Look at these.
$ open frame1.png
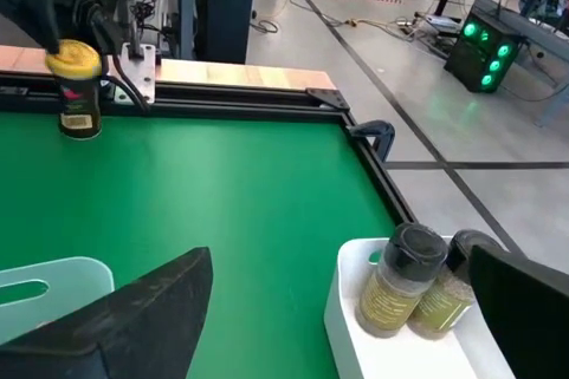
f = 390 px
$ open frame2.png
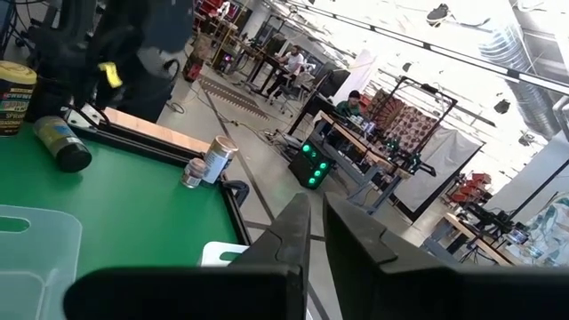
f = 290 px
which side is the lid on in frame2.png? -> Left
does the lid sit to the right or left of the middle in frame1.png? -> Right
